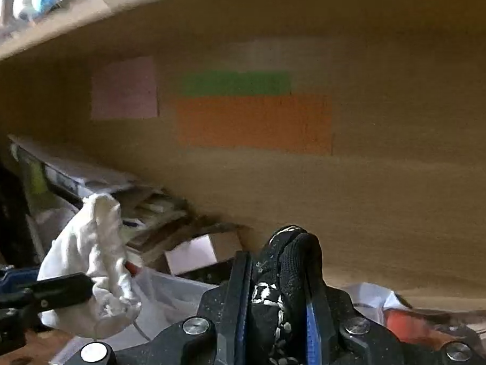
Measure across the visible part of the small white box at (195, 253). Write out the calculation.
Real size ≈ 9.5 cm
Endpoints: (168, 263), (238, 239)
Size in the image = √((238 - 168)² + (263 - 239)²) = 74 px
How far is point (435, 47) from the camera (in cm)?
28.0
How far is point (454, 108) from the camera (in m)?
0.29
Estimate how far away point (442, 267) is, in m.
0.34
